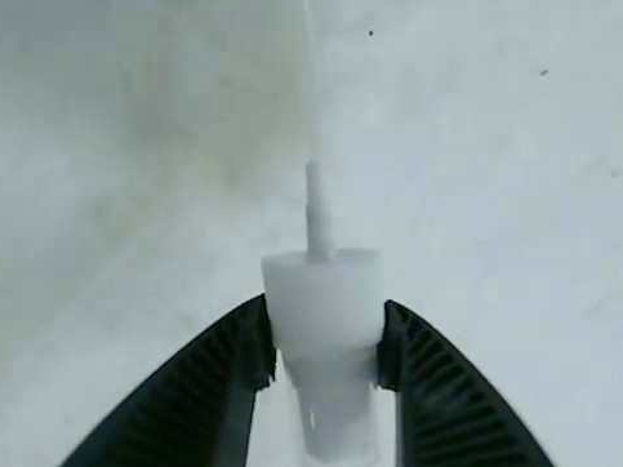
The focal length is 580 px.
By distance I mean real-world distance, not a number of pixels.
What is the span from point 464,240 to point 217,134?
0.080 metres

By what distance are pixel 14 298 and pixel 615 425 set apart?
8.74 inches

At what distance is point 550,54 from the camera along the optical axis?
6.25 inches

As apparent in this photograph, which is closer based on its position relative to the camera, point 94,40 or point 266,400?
point 94,40

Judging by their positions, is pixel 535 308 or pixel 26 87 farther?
pixel 535 308

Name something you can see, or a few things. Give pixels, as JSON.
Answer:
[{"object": "dip tube", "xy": [316, 200]}]

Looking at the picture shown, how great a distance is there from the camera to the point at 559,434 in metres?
0.223

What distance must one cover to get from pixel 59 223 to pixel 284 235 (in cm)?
5.7

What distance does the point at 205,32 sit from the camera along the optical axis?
0.138m

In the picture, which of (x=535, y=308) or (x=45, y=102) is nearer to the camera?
(x=45, y=102)

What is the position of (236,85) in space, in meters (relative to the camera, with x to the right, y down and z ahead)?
(-0.018, -0.036, 0.144)

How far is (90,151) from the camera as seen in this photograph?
0.469 feet

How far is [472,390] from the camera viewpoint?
0.102m

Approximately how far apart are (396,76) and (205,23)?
0.049 metres

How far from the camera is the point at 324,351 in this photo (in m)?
0.124

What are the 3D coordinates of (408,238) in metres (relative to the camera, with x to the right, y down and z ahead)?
(0.029, 0.001, 0.171)

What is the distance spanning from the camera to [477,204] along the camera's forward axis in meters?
0.172

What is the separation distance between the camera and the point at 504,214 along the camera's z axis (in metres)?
0.176
